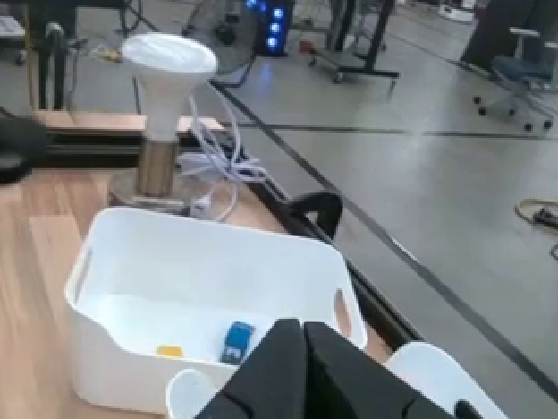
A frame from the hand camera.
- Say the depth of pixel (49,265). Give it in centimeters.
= 50.2
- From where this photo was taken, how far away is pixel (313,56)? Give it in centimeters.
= 572.0
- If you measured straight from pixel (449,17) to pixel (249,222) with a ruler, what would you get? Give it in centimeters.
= 618.0
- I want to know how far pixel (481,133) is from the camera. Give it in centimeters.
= 492.4
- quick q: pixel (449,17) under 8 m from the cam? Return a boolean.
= true
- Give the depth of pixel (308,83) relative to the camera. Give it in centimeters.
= 500.6
